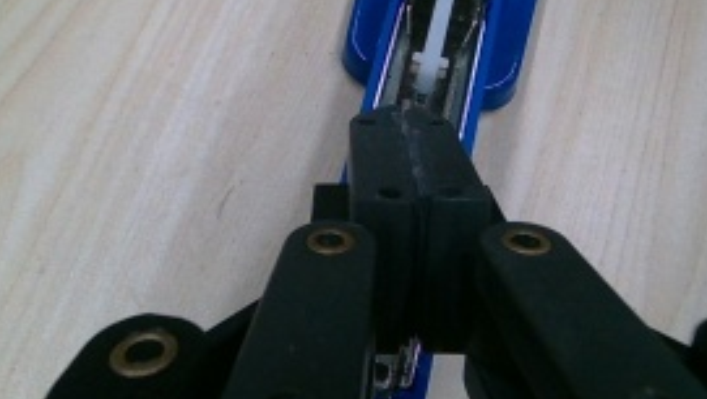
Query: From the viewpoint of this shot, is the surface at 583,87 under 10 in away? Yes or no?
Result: yes
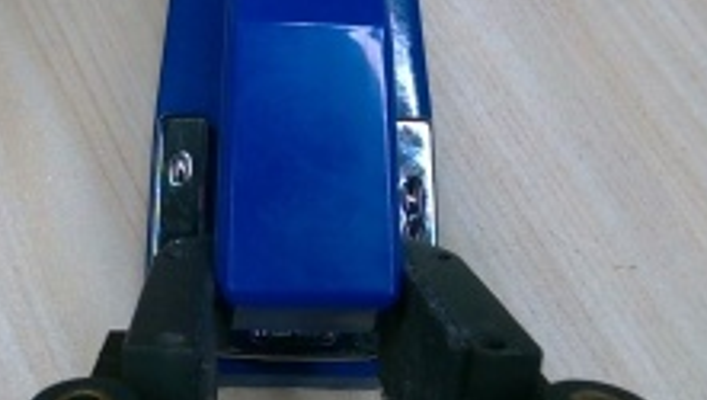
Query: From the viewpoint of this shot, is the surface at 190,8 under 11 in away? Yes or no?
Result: yes
